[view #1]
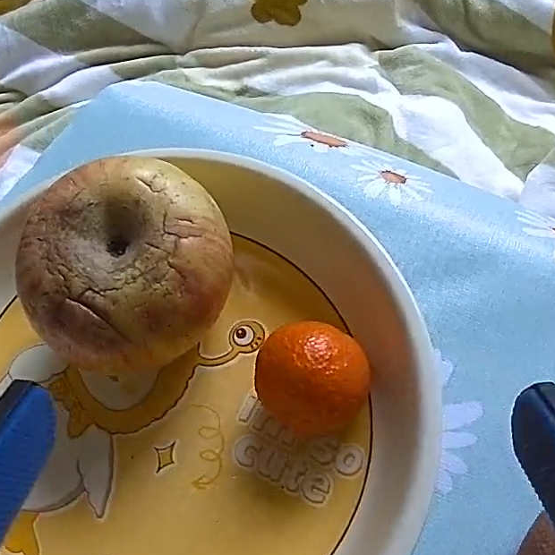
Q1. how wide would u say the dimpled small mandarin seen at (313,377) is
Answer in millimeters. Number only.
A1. 36

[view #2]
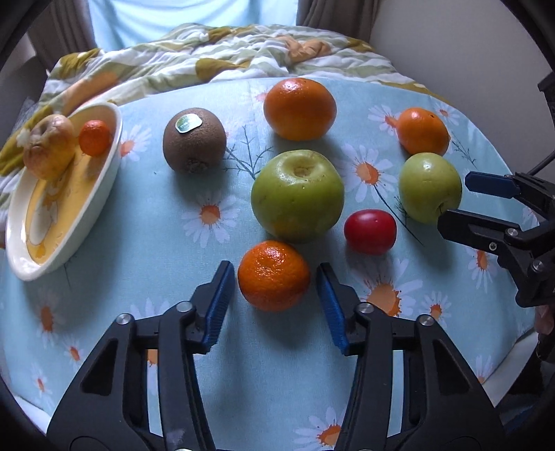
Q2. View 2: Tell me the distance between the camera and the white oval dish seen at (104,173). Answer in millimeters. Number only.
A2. 112

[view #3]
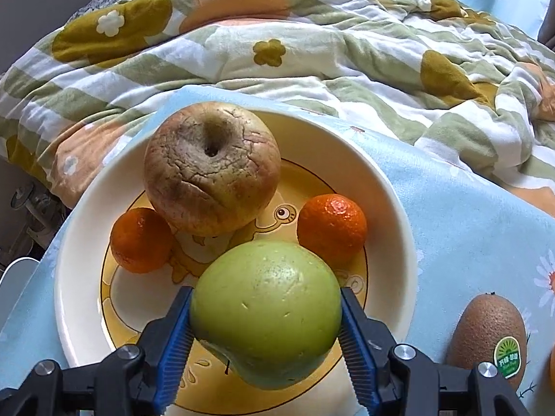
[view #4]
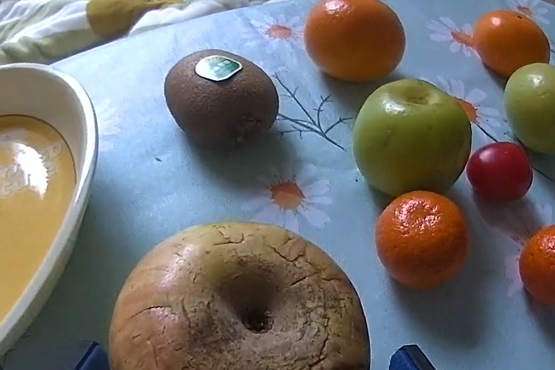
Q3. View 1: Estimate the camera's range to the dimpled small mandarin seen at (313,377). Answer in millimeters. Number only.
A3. 156

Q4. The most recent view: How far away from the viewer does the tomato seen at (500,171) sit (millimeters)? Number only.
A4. 157

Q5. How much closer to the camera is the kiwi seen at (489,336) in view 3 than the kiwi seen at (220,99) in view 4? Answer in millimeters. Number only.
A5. 63

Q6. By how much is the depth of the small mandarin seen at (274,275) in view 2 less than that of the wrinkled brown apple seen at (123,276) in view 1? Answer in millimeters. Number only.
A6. 57

